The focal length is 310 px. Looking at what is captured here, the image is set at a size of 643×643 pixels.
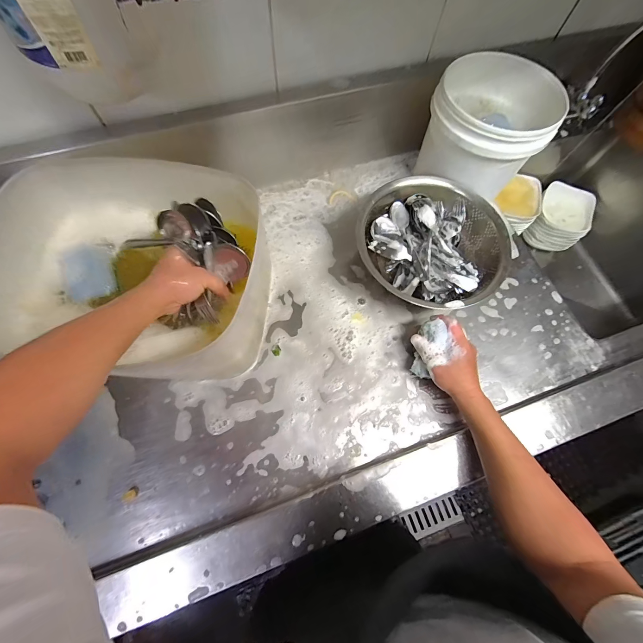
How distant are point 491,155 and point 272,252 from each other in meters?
0.420

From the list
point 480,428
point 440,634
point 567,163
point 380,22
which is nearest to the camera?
point 440,634

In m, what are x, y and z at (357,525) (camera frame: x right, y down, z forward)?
(0.052, 0.298, 0.453)

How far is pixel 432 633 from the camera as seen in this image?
0.250 metres

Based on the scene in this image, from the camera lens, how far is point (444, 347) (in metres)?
0.508

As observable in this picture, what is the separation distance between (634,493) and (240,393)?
1.652 m

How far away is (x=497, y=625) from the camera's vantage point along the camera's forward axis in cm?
24.6

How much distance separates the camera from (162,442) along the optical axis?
0.505 m

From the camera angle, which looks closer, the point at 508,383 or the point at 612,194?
the point at 508,383

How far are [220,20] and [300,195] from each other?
0.300 metres

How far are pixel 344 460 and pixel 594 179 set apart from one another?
1.139 m

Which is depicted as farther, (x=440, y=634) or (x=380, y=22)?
(x=380, y=22)

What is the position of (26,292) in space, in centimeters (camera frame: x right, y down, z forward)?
(-45.1, -4.5, 47.4)

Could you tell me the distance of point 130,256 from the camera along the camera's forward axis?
1.698ft

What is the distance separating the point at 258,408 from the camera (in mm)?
527

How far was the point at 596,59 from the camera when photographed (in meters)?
0.644

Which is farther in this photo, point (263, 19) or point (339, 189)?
point (339, 189)

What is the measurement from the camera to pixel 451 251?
0.586 meters

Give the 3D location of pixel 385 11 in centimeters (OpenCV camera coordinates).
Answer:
(11.8, -57.1, 57.2)

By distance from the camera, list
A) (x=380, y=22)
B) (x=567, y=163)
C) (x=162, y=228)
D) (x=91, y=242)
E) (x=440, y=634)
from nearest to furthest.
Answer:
(x=440, y=634) → (x=162, y=228) → (x=91, y=242) → (x=380, y=22) → (x=567, y=163)

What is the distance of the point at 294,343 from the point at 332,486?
238 millimetres

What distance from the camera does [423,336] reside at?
52.4cm

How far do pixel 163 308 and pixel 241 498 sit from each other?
12.34 inches
